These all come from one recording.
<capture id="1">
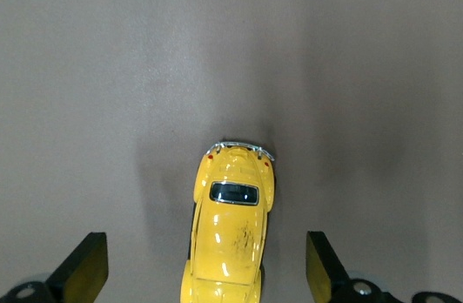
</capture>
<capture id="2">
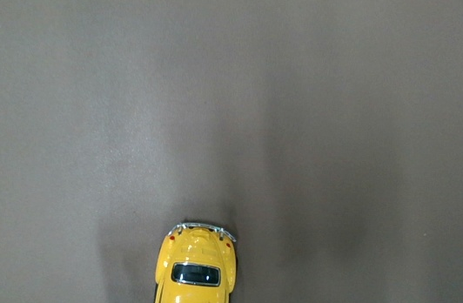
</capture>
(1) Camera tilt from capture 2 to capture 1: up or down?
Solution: Down.
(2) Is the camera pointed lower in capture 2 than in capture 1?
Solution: No.
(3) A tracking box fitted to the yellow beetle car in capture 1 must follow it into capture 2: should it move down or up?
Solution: Down.
